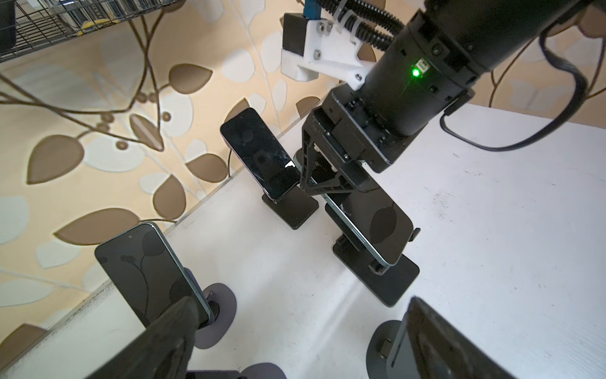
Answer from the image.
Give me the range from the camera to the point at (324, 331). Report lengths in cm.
28.8 centimeters
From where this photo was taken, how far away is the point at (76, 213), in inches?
14.6 inches
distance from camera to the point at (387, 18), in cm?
16.0 centimeters
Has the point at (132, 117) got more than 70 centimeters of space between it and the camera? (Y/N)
N
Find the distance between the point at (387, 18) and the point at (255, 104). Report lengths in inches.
16.9 inches
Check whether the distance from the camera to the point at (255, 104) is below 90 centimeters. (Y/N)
Y
